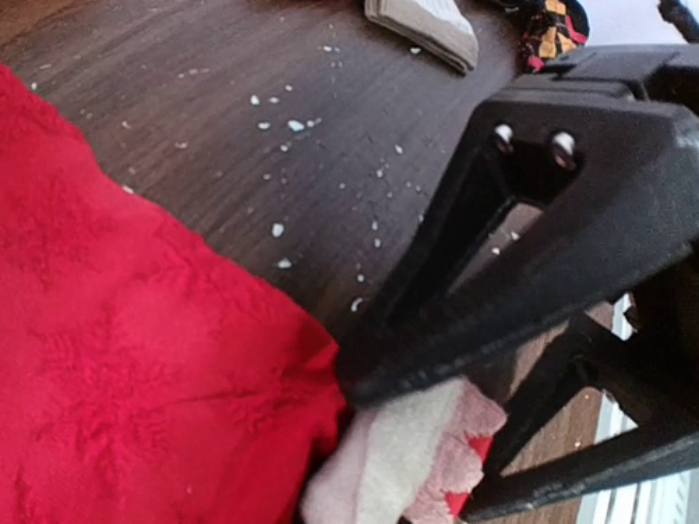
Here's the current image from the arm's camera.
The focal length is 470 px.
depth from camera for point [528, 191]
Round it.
Approximately 0.10 m.

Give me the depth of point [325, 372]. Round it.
Approximately 0.10 m.

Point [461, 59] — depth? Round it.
Approximately 0.22 m.

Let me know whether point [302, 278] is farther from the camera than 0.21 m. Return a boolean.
False

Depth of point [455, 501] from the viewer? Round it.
Approximately 0.09 m.

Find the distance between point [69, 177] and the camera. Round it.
Approximately 0.09 m.

